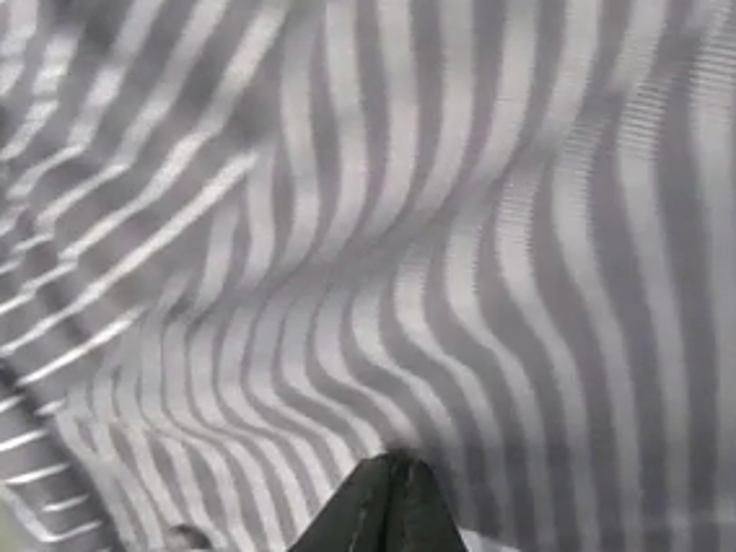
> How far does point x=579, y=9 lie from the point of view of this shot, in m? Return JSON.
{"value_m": 0.103}
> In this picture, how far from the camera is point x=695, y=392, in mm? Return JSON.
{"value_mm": 116}
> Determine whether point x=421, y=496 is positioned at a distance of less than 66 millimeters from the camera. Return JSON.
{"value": false}
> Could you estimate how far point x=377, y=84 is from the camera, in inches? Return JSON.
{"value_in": 4.7}
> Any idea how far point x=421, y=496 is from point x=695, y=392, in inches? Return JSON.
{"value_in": 1.4}
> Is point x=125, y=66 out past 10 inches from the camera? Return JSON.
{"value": false}
